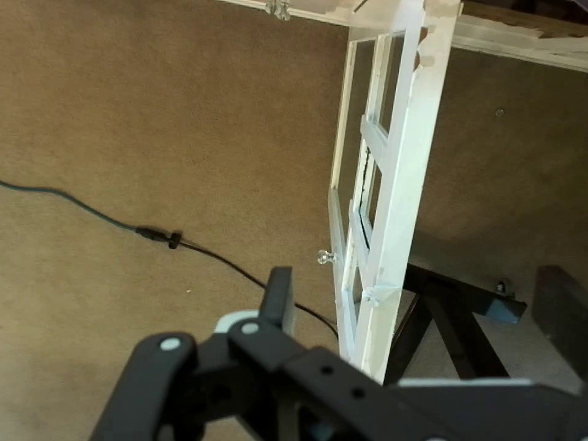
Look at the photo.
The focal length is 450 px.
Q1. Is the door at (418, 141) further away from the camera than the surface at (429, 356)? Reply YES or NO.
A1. NO

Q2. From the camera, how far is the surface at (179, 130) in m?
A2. 1.35

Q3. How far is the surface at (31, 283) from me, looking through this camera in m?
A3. 1.55

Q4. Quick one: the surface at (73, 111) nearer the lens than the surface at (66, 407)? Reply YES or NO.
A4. YES

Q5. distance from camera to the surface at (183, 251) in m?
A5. 1.48

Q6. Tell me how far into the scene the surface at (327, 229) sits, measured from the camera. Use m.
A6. 1.43

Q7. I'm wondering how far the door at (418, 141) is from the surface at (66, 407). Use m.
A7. 1.81

